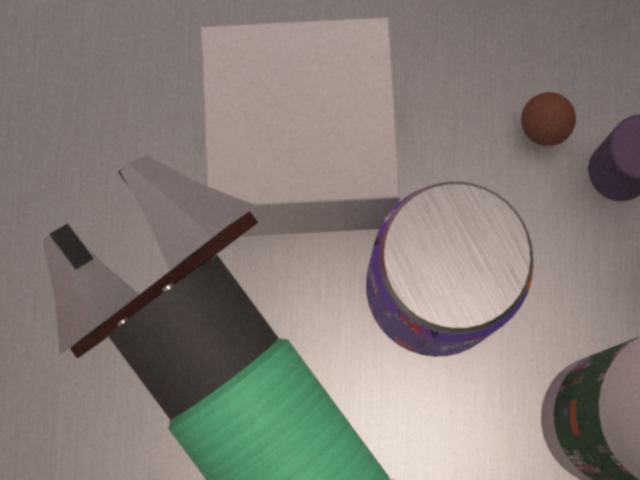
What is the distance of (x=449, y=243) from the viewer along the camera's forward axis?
604 mm

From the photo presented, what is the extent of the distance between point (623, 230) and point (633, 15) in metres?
0.137

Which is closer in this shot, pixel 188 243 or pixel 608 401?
pixel 188 243

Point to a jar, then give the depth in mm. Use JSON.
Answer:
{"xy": [448, 268], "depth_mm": 602}

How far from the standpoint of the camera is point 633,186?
68.6 cm

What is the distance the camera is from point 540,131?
27.83 inches

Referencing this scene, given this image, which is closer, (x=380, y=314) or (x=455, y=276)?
(x=455, y=276)

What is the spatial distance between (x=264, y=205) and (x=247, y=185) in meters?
0.014

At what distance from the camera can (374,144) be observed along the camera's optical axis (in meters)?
0.641

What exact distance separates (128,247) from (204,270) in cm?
23.6

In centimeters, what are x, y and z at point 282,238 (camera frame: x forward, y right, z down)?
(72.3, -2.3, -0.1)

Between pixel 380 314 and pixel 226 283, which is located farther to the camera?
pixel 380 314

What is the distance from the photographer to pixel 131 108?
737mm

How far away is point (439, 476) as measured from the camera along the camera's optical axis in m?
0.697

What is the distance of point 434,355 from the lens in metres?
0.695

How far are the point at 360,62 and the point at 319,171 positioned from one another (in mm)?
65

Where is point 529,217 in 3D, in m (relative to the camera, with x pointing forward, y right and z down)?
(0.725, 0.127, -0.014)

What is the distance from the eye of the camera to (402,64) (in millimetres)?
742

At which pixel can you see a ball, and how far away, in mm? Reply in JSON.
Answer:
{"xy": [548, 119], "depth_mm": 703}
